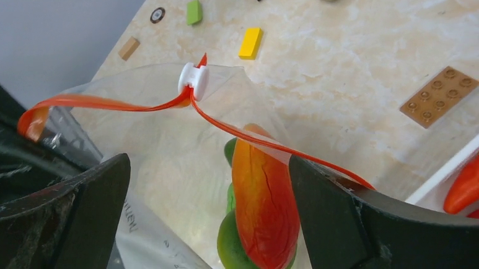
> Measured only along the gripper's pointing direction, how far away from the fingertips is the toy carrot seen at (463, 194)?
1.9 cm
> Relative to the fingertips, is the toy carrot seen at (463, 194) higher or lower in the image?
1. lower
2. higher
1. lower
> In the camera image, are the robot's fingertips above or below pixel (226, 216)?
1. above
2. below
1. above
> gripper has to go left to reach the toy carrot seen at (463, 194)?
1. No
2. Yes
1. No
